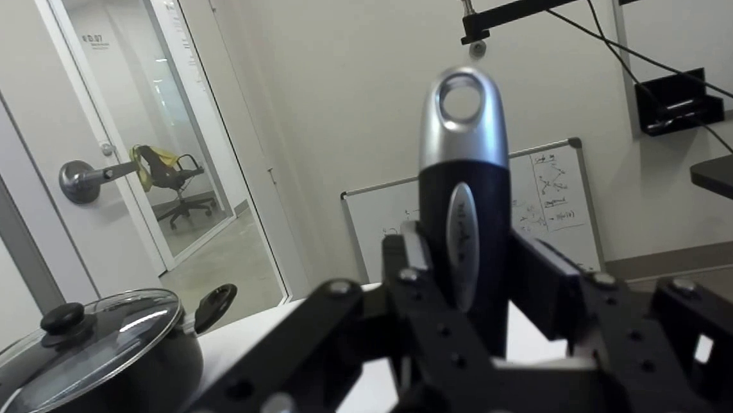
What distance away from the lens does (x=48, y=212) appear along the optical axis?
0.865 m

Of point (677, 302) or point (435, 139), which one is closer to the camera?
point (677, 302)

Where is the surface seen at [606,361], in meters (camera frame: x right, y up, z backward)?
(0.045, -0.029, -0.088)

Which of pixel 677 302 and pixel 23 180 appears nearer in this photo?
pixel 677 302

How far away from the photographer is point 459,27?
1726 mm

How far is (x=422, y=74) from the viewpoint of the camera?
5.934ft

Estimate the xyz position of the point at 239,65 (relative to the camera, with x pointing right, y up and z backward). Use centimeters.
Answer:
(-51.0, 56.9, -189.9)

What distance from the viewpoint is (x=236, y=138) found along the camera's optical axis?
65.79 inches

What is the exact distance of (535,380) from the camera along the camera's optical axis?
92mm

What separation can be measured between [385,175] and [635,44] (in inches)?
40.74

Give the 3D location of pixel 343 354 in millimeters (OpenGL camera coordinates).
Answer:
(-5, -35, -112)

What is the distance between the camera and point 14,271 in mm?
829

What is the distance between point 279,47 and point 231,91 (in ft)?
0.930

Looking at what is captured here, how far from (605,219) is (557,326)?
203.8 centimetres

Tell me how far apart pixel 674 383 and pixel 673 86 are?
1976mm

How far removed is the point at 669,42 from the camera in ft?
5.347

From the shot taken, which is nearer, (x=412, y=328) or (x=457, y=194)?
(x=412, y=328)

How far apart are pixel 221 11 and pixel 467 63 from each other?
0.978 m

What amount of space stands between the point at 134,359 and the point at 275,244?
1.278m

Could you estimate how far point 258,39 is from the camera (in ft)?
6.090

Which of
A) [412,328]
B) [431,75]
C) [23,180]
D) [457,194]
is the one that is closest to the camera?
[412,328]

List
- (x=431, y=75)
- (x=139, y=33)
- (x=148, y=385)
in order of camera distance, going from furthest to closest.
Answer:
(x=139, y=33)
(x=431, y=75)
(x=148, y=385)

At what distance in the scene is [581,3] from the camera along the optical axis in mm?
1631
